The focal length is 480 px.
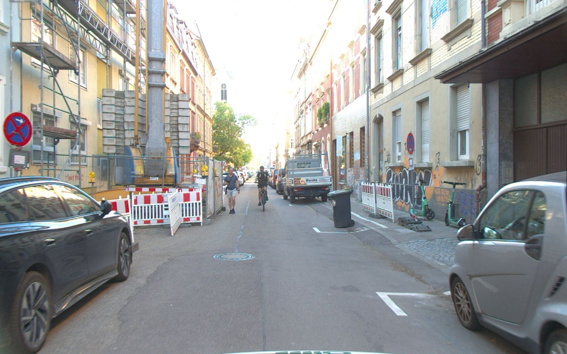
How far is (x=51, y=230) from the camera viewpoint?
480cm

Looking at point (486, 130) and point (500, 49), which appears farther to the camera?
point (486, 130)

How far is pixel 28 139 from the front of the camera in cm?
837

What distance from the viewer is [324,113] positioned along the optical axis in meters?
36.8

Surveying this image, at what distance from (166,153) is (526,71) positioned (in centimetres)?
1126

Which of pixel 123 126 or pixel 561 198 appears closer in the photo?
pixel 561 198

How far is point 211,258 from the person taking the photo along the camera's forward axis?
8474 millimetres

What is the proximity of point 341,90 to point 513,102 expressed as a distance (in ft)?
69.2

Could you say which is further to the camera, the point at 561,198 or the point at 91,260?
the point at 91,260

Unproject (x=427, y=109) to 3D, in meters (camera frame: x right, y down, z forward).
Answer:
(4.73, -2.09, 16.20)

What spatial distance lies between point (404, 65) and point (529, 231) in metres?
14.9

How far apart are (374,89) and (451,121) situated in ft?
28.5

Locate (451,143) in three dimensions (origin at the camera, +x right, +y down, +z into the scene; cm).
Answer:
(472, -84, 1378)

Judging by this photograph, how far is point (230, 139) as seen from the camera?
79242 millimetres

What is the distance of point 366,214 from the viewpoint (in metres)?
17.0

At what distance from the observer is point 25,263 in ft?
14.1

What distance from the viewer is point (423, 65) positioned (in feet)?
52.5

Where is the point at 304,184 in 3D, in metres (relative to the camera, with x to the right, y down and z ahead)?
(0.84, 0.49, 24.08)

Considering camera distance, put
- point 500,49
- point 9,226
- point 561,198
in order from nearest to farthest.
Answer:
point 561,198, point 9,226, point 500,49

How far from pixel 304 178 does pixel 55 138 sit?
12.2 metres

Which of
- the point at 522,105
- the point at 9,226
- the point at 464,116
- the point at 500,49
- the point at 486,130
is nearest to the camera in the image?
the point at 9,226

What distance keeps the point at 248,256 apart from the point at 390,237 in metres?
4.06

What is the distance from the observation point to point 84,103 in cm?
1761
